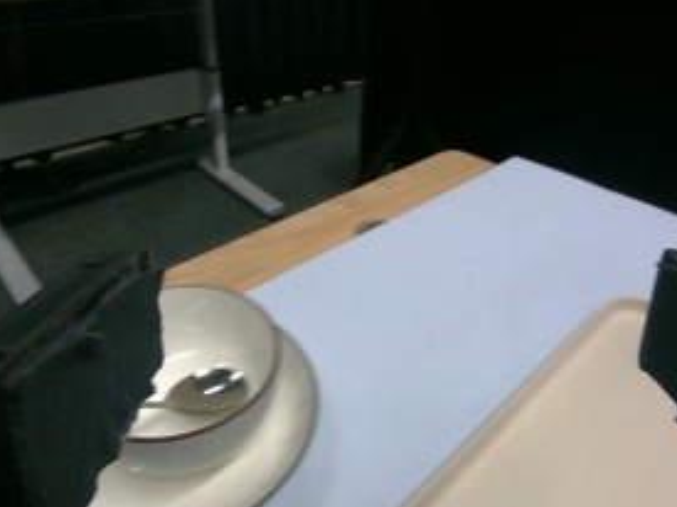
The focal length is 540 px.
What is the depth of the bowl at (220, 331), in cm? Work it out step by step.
True span ≈ 10.9 cm
Edge pixels: (182, 473), (230, 292)
Span in pixels = √((230 - 182)² + (473 - 292)²) = 187 px
Distance from the camera = focal length · true span / span in pixels = 540 · 10.9 / 187 = 31.5 cm
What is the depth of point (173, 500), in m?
0.28
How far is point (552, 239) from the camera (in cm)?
53.9
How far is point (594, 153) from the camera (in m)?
1.16
